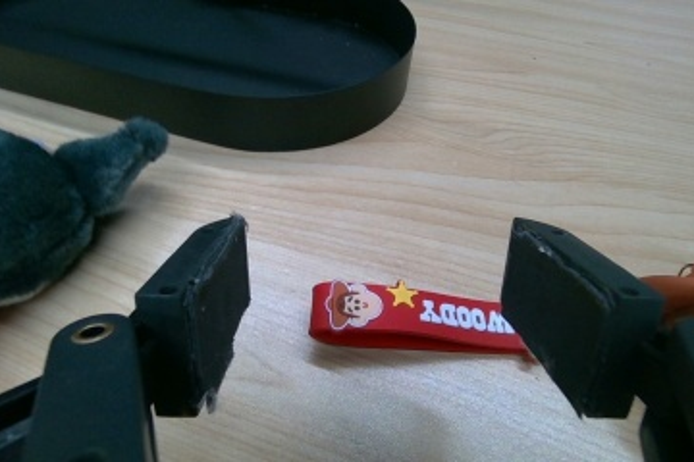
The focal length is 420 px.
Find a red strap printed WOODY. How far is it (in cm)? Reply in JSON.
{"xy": [367, 314], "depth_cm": 12.9}
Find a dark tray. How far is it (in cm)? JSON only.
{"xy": [263, 76], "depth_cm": 24.1}
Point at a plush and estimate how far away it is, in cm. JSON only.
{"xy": [24, 197], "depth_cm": 12.7}
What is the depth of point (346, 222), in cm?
17.3
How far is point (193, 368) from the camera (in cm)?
6.9
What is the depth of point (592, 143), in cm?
21.6
